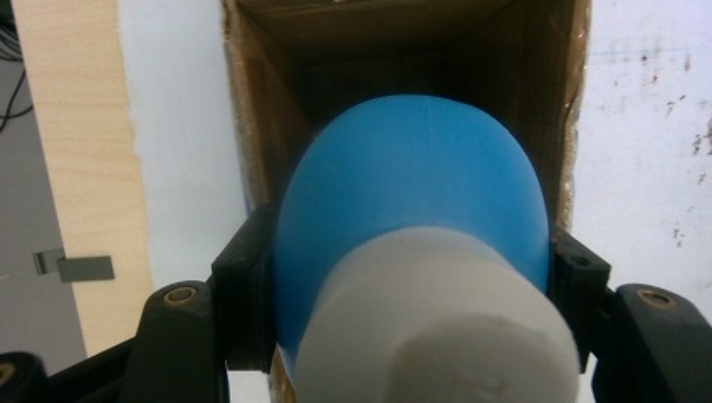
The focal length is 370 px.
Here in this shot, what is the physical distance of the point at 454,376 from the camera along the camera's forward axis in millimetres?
49

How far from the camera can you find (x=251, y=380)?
30.9cm

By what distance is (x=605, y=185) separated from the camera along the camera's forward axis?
278mm

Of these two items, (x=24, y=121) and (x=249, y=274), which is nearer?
(x=249, y=274)

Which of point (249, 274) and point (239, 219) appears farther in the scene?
point (239, 219)

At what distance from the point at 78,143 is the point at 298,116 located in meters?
0.20

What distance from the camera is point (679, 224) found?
0.933ft

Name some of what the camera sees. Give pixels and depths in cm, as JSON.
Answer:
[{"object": "white cap", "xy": [435, 328], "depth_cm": 4.9}, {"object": "blue bottle", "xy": [410, 183], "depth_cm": 7.3}]

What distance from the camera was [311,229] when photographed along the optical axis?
7.5 centimetres

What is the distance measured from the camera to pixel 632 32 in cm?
25.6

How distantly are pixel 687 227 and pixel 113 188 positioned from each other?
0.46 m

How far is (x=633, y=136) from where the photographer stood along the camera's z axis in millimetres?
270

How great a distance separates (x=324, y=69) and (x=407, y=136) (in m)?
0.20

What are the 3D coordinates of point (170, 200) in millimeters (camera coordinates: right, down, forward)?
(-144, -1, 281)

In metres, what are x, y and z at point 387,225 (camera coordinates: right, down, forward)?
(0.006, 0.005, 0.070)

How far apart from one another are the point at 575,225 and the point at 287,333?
277 mm

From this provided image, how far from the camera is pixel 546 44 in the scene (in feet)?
0.38

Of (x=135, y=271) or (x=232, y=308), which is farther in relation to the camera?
(x=135, y=271)
